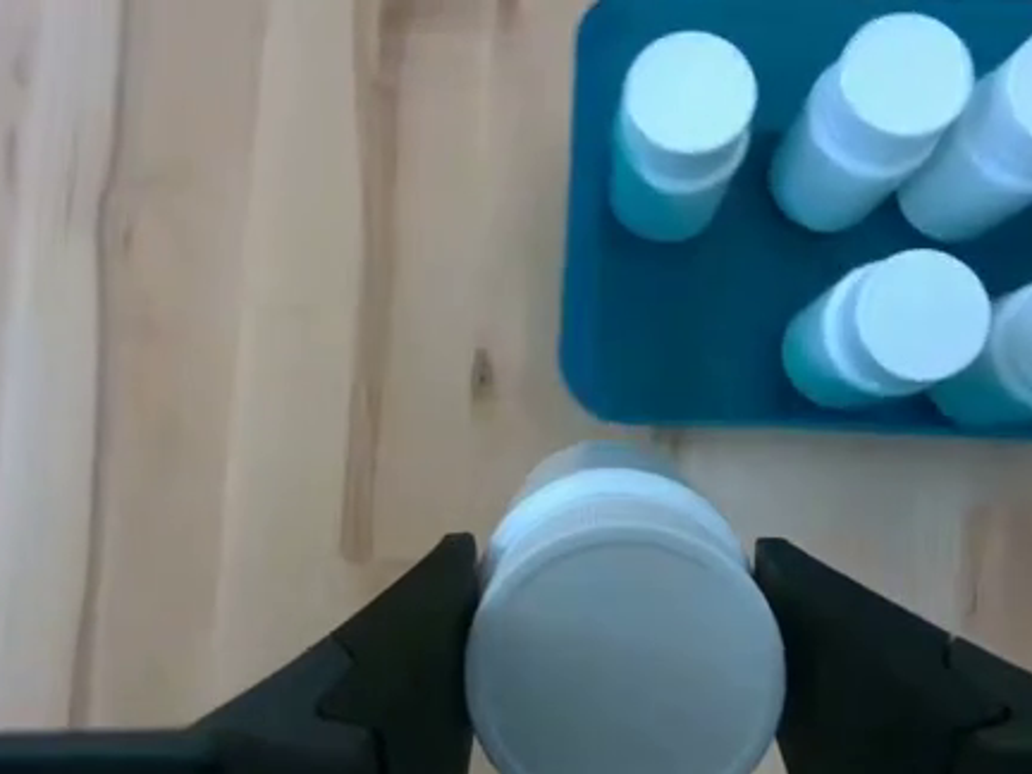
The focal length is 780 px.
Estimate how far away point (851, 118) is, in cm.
21.2
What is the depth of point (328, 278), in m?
0.29
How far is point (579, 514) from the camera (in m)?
0.09
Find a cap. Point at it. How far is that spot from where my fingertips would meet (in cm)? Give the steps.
Where the fingertips would meet: at (618, 572), depth ≈ 11.0 cm
Cap: at (691, 82), depth ≈ 21.1 cm
Ahead = object depth - fingertip depth = 21.1 - 11.0 = 10.1 cm
Right of the fingertips ≈ 3.0 cm
Down from the fingertips ≈ -11.6 cm
Distance = √(ahead² + right² + down²) = √(10.1² + 3.0² + (-11.6)²) = 15.7 cm
